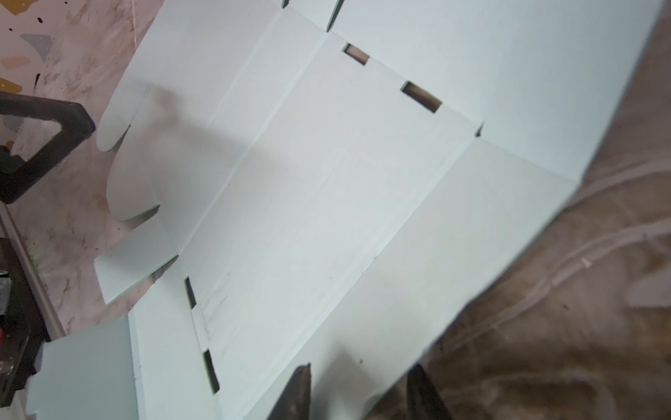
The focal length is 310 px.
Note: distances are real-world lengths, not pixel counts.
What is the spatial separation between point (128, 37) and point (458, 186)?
1.173ft

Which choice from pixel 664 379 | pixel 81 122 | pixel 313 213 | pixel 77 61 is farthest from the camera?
pixel 77 61

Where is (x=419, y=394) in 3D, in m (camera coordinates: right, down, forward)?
(0.022, 0.044, 0.079)

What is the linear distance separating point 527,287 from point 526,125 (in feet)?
0.147

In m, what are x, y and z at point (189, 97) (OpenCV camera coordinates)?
(-0.099, -0.072, 0.218)

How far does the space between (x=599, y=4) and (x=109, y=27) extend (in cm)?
43.7

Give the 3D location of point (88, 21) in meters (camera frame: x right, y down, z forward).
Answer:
(-0.299, -0.216, 0.397)

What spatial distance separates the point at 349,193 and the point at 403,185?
0.023 m

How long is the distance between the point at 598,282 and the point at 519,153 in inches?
1.57

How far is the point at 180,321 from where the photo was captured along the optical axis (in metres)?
0.170

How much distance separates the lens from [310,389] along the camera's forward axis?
0.307ft

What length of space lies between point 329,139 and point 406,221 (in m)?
0.051

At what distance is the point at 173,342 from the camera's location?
167 millimetres

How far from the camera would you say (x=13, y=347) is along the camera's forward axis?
29.2 centimetres

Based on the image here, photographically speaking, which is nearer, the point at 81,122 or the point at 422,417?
the point at 422,417

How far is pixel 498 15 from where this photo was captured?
0.302 feet

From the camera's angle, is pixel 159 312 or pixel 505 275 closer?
pixel 505 275

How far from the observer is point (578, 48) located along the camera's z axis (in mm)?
73

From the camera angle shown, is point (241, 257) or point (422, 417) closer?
point (422, 417)

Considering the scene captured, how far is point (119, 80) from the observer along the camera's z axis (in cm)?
30.0

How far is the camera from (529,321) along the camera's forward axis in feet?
0.291

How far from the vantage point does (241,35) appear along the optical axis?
0.633 ft

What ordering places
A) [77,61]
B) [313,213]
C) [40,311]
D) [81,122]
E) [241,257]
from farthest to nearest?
[77,61]
[40,311]
[81,122]
[241,257]
[313,213]
